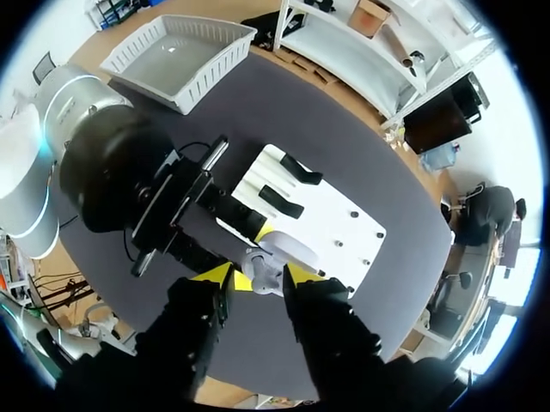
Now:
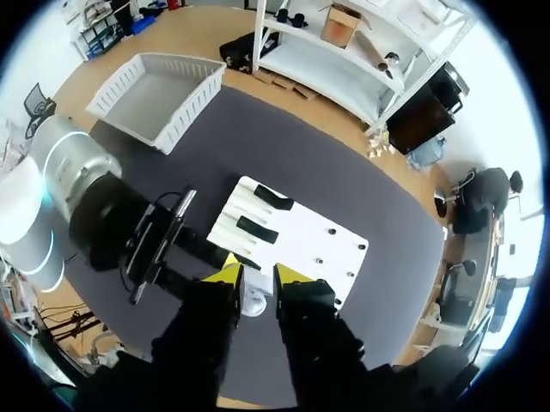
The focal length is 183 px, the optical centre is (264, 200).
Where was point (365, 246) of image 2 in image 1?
[383, 235]
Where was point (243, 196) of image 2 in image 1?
[267, 165]
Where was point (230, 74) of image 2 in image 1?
[250, 50]
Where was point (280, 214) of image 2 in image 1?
[305, 188]
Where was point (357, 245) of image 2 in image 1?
[376, 232]
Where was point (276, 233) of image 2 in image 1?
[301, 208]
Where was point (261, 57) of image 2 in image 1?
[284, 36]
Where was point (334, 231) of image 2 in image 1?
[357, 214]
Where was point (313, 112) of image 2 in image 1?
[331, 96]
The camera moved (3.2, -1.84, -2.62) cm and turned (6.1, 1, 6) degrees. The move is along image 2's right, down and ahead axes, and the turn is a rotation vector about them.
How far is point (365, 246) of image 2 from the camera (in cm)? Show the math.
In image 1: (383, 235)
Lens distortion: too large to triangulate
Estimated depth ≈ 32.1 cm
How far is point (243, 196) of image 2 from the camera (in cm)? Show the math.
In image 1: (267, 165)
Lens distortion: small
With the camera's turn undone = (267, 165) rotated by (-6.1, -1, -6) degrees = (261, 185)
Parallax in x = 261 - 243 = 18 px
Pixels from centre = 261 - 264 = -3 px
Depth = (focal length · move right - pixels from centre · move ahead) / parallax = (183 · 3.2 - (-3) · (-2.62)) / 18 = (585.6 - 7.86) / 18 = 577.74 / 18 = 32.1 cm
